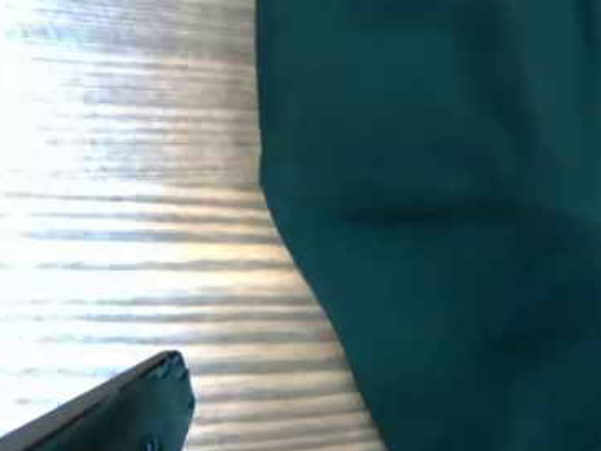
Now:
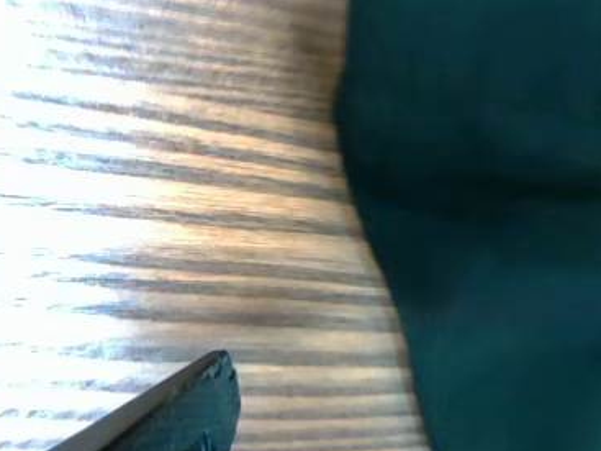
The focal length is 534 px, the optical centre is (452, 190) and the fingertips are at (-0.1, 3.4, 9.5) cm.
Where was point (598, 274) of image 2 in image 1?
[492, 281]
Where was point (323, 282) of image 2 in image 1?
[274, 305]
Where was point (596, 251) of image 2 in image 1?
[485, 263]
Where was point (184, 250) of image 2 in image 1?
[168, 290]
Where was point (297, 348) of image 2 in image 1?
[262, 359]
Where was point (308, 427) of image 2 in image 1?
[279, 427]
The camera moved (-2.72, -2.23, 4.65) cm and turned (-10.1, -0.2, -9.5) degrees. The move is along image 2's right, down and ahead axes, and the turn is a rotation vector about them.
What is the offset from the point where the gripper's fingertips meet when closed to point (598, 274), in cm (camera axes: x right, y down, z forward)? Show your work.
In image 1: (492, 281)
Lens distortion: small
Corrected for the turn = (492, 281) rotated by (10.1, 0.2, 9.5) degrees = (486, 192)
Disparity in x = 486 − 598 = -112 px
Pixels from centre = 486 − 452 = 34 px
Depth = (focal length × move right − pixels from centre × move ahead) / disparity = (534 × (-2.72) − 34 × 4.65) / (-112) = (-1452.48 − 158.1) / (-112) = -1610.58 / (-112) = 14.4 cm
Right of the camera = (x − centre x) × depth / focal length = (598 − 452) × 14.4 / 534 = 3.9 cm
Down from the camera = (y − centre y) × depth / focal length = (274 − 190) × 14.4 / 534 = 2.3 cm
From the fingertips = (right, down, depth) − fingertips = (3.9, 2.3, 14.4) − (-0.1, 3.4, 9.5) = (4.0, -1.1, 4.9) cm
Is that point where the fingertips would close? no
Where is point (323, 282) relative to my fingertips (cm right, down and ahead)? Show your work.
In image 1: (274, 305)
Lens distortion: small
Corrected for the turn = (274, 305) rotated by (10.1, 0.2, 9.5) degrees = (271, 179)
Disparity in y = 179 − 282 = -103 px
Pixels from centre = 179 − 190 = -11 px
Depth = (focal length × move down − pixels from centre × move ahead) / disparity = (534 × (-2.23) − (-11) × 4.65) / (-103) = (-1190.82 − (-51.15)) / (-103) = -1139.67 / (-103) = 11.1 cm
Right of the camera = (x − centre x) × depth / focal length = (323 − 452) × 11.1 / 534 = -2.7 cm
Down from the camera = (y − centre y) × depth / focal length = (282 − 190) × 11.1 / 534 = 1.9 cm
From the fingertips = (right, down, depth) − fingertips = (-2.7, 1.9, 11.1) − (-0.1, 3.4, 9.5) = (-2.6, -1.5, 1.6) cm
Is that point where the fingertips would close? no
